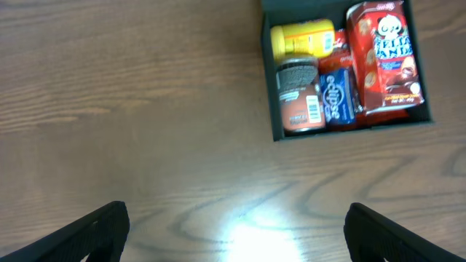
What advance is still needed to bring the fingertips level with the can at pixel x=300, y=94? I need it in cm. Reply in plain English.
Estimated 24.2 centimetres.
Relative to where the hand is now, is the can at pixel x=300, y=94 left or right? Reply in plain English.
The can at pixel x=300, y=94? right.
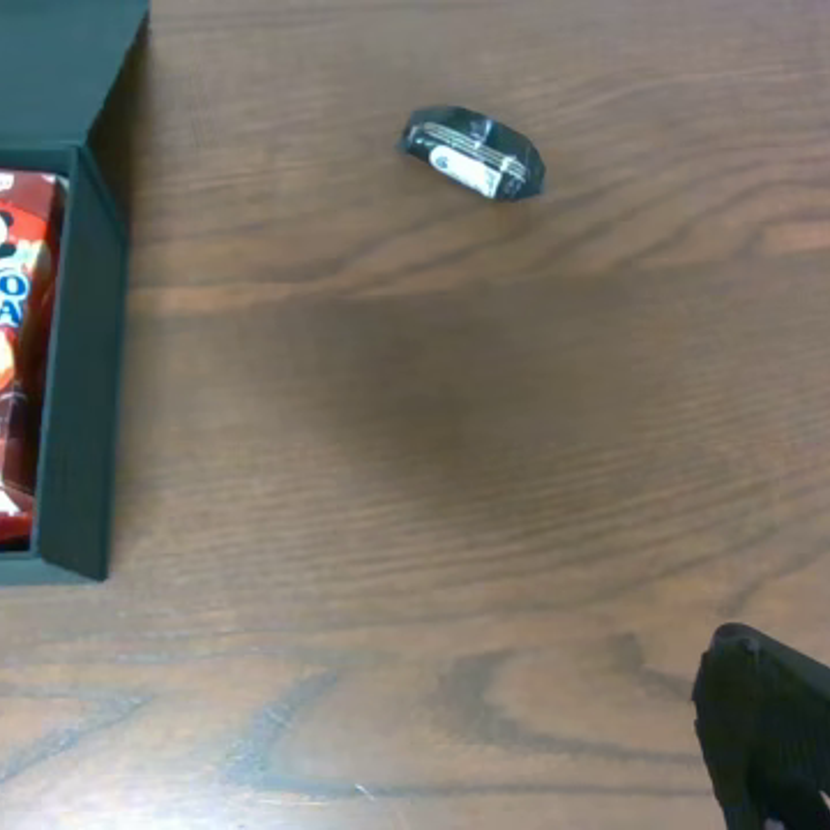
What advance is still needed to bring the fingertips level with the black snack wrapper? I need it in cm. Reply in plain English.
Estimated 34.6 centimetres.
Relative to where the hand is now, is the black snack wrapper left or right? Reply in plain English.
The black snack wrapper? right.
